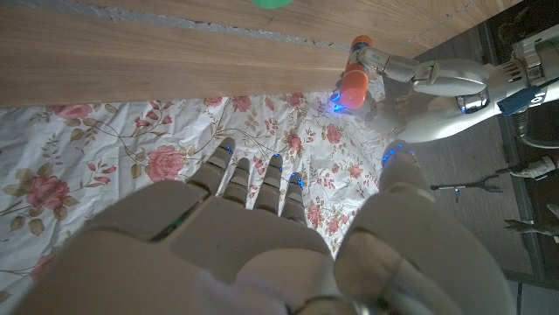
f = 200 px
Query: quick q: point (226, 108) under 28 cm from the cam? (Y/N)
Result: N
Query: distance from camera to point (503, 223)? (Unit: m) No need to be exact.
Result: 1.65
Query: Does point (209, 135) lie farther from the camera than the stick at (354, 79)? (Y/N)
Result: Y
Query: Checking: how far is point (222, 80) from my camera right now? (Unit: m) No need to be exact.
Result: 0.48
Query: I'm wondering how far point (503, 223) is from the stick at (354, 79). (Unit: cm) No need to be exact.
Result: 235
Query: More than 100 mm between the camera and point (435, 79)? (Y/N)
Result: Y
